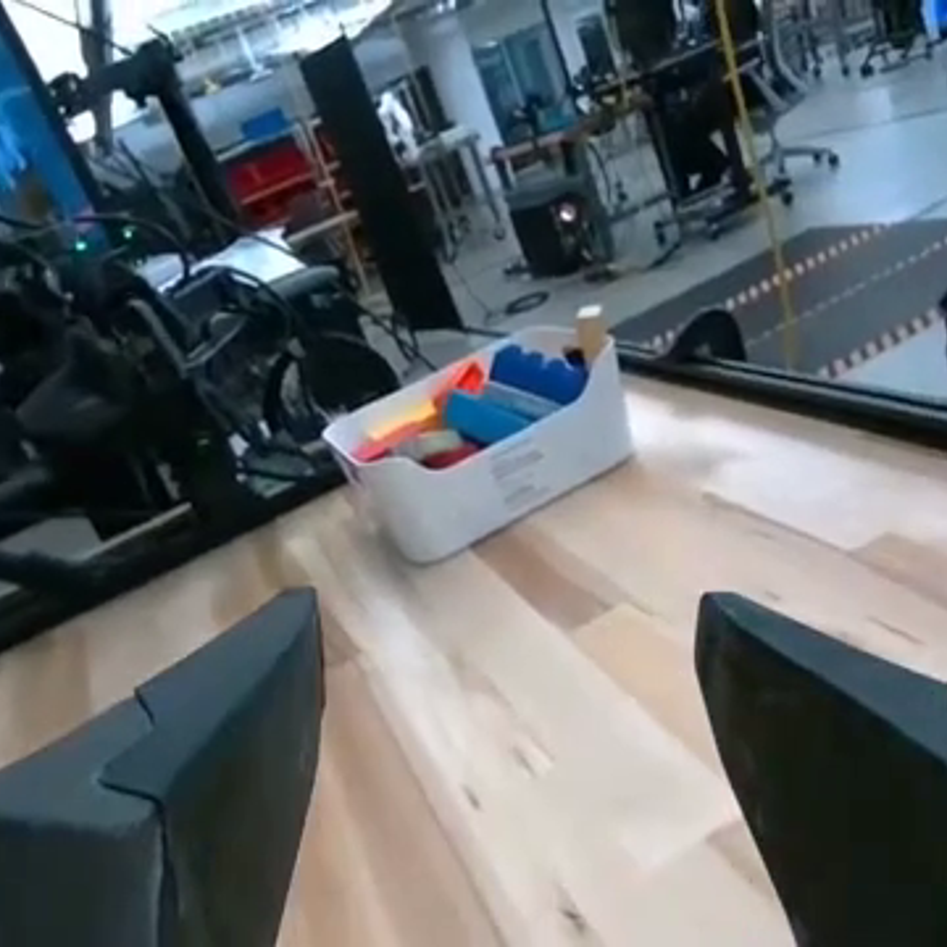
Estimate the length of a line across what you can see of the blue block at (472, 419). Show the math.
Physical size ≈ 5.0 cm
Edge pixels: (446, 408), (512, 435)
Size in pixels = √((512 − 446)² + (435 − 408)²) = 71 px
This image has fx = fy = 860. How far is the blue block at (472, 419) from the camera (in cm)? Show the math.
Depth = focal length × physical size ÷ size in pixels = 860 × 5.0 ÷ 71 = 60.6 cm
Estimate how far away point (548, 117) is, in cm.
450.9
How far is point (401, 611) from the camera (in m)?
0.519
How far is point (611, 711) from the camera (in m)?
0.370
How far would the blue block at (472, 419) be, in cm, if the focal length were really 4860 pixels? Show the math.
Depth = focal length × physical size ÷ size in pixels = 4860 × 5.0 ÷ 71 = 342.3 cm
